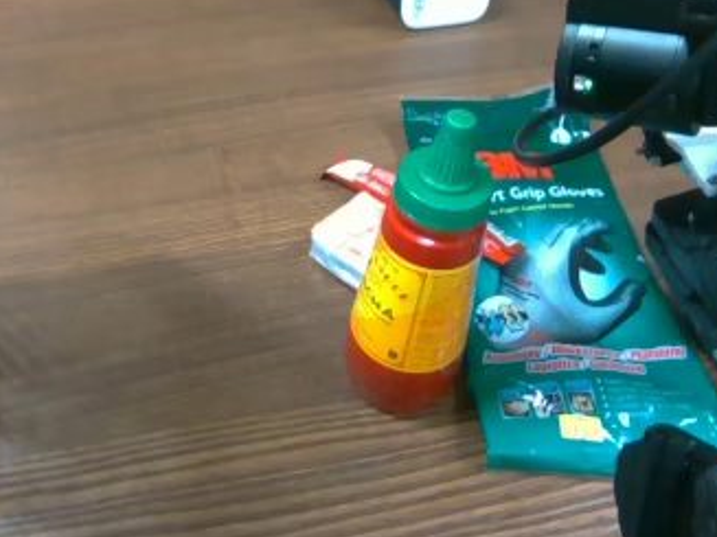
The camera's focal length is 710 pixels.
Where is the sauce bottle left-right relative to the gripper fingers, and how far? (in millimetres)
53 mm right.
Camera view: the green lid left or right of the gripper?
Right.
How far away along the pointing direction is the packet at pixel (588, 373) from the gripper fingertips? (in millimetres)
Around 237 mm.
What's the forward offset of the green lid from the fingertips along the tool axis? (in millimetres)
Around 194 mm.
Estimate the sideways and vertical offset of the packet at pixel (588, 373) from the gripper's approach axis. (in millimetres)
158 mm right / 177 mm down.
